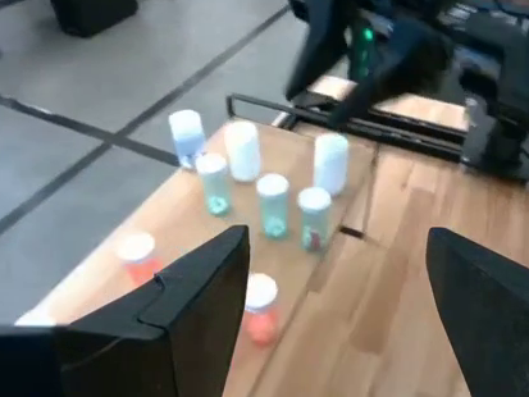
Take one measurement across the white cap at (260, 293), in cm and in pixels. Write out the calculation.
Physical size ~ 2.6 cm
Opposite edges: (259, 311), (263, 274)
Size in the image = sqrt((263 - 259)**2 + (311 - 274)**2) = 37 px
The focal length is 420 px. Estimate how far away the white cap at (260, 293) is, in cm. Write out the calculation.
Distance from the camera = focal length * physical size / size in the image = 420 * 2.6 / 37 = 29.5 cm
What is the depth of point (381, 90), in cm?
27.1
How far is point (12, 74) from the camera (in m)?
2.682
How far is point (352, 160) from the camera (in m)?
0.486
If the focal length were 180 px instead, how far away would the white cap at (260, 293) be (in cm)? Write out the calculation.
Distance from the camera = focal length * physical size / size in the image = 180 * 2.6 / 37 = 12.6 cm
